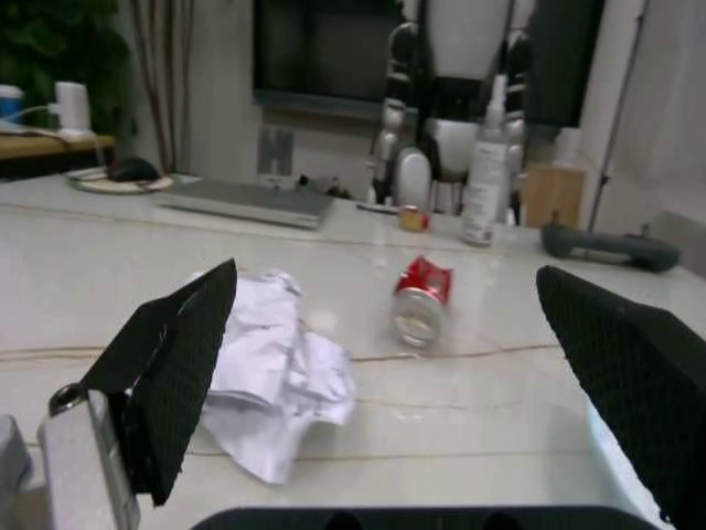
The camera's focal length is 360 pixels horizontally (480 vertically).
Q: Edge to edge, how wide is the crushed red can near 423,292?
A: about 0.044 m
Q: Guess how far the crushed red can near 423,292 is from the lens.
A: about 0.314 m
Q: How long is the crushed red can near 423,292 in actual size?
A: about 0.087 m
